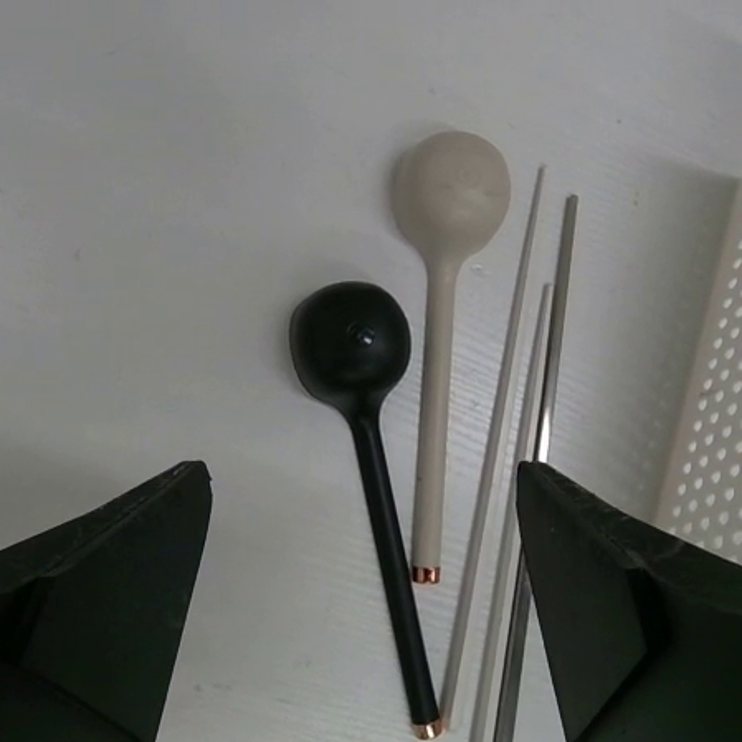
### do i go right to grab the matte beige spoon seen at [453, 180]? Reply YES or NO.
YES

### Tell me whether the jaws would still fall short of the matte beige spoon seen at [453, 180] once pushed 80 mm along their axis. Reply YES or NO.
YES

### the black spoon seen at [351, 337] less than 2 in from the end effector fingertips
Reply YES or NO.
NO

